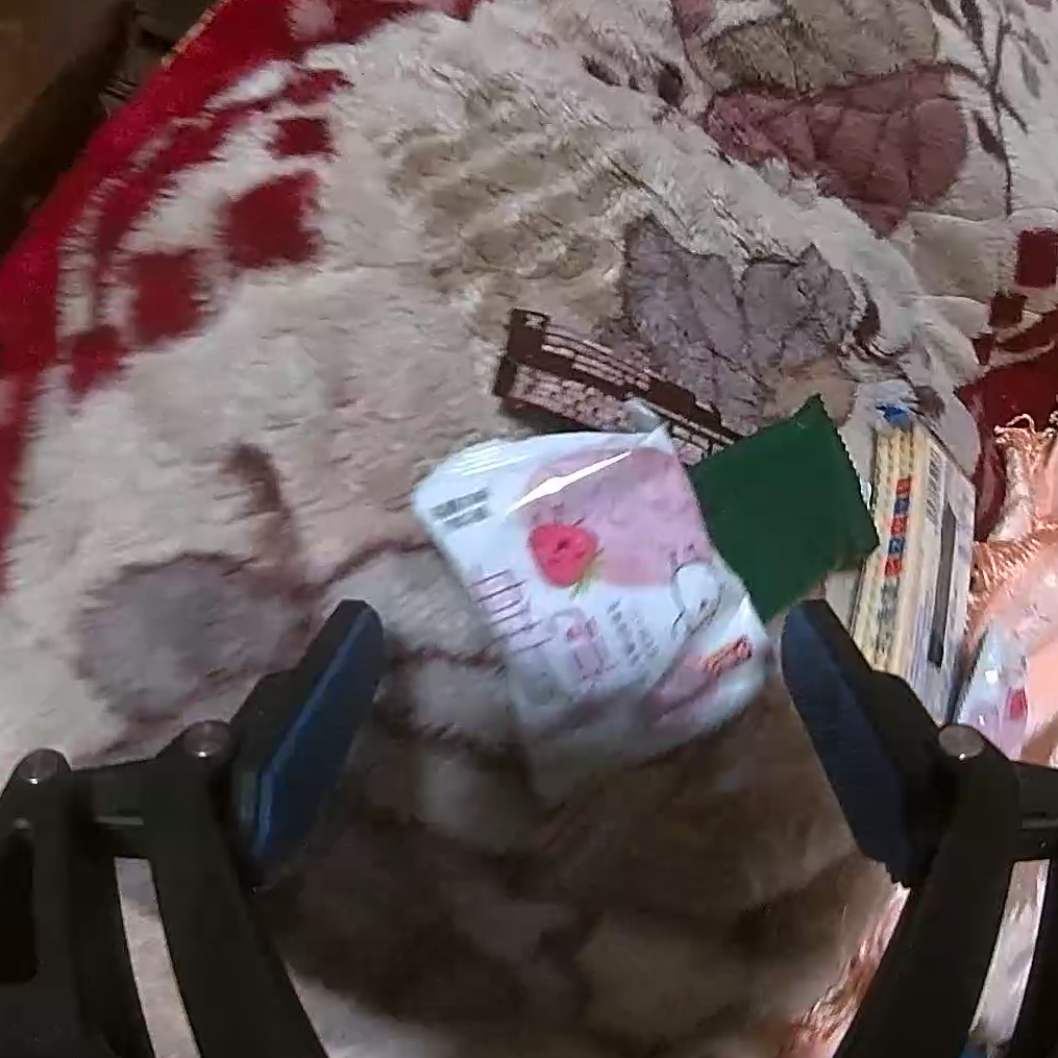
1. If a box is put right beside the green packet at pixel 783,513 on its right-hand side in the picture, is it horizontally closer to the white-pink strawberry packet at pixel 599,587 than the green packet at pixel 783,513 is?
no
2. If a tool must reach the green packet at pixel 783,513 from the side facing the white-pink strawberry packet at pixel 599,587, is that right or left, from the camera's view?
left
